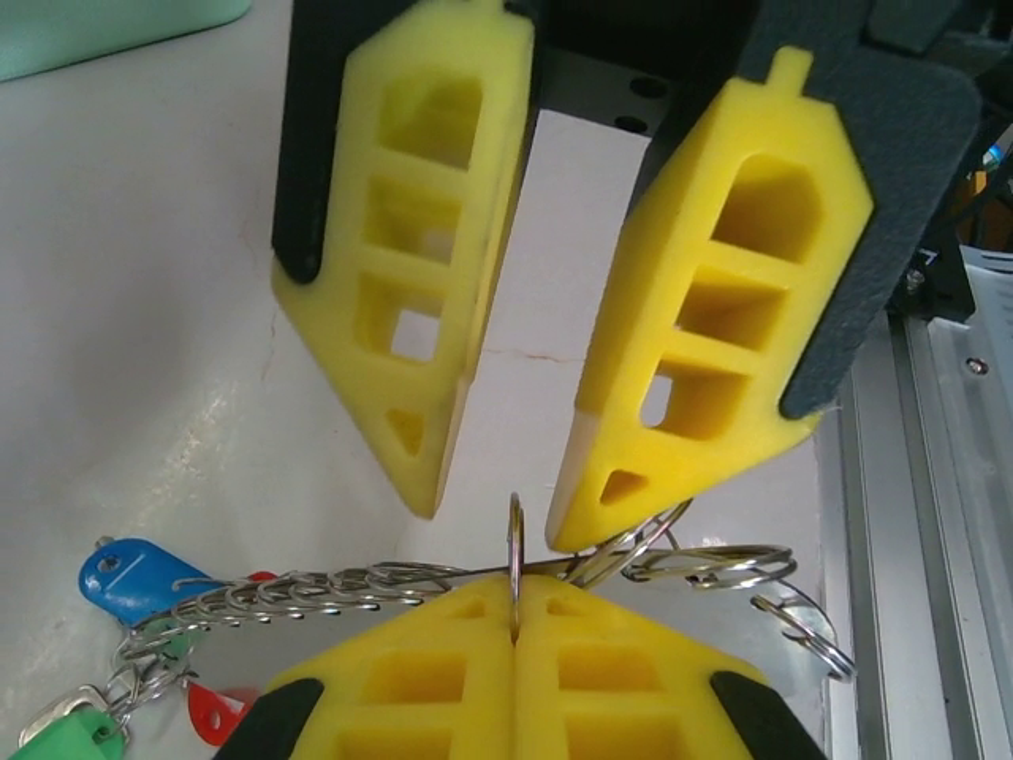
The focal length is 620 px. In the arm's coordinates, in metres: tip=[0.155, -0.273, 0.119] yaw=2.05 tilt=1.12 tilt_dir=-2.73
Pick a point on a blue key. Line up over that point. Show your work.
Blue key: pixel (132, 578)
Spot straight below the gripper: (473, 731)
Error right in the picture ≈ -0.098 m
Error up in the picture ≈ 0.033 m
Picture right, in the arm's axes = (cos(yaw), sin(yaw)) = (cos(2.05), sin(2.05)) = (-0.461, 0.887)
Picture up, in the arm's axes = (-sin(yaw), cos(yaw)) = (-0.887, -0.461)
Move = error right × picture right + error up × picture up = -0.098 × (-0.461, 0.887) + 0.033 × (-0.887, -0.461) = (0.016, -0.102) m
New position = tip + move = (0.155, -0.273) + (0.016, -0.102) = (0.171, -0.375) m
Length of the move = √(0.016² + (-0.102)²) = 0.103 m
Already lined up (within 0.02 m)? 0.103 ≥ 0.02, so no
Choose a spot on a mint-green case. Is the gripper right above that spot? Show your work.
Mint-green case: pixel (43, 32)
Spot straight below the gripper: (473, 731)
Error right in the picture ≈ -0.232 m
Error up in the picture ≈ 0.306 m
Picture right, in the arm's axes = (cos(yaw), sin(yaw)) = (cos(2.05), sin(2.05)) = (-0.461, 0.887)
Picture up, in the arm's axes = (-sin(yaw), cos(yaw)) = (-0.887, -0.461)
Move = error right × picture right + error up × picture up = -0.232 × (-0.461, 0.887) + 0.306 × (-0.887, -0.461) = (-0.164, -0.347) m
New position = tip + move = (0.155, -0.273) + (-0.164, -0.347) = (-0.009, -0.620) m
Length of the move = √((-0.164)² + (-0.347)²) = 0.384 m
Lined up (within 0.02 m)? 0.384 ≥ 0.02, so no
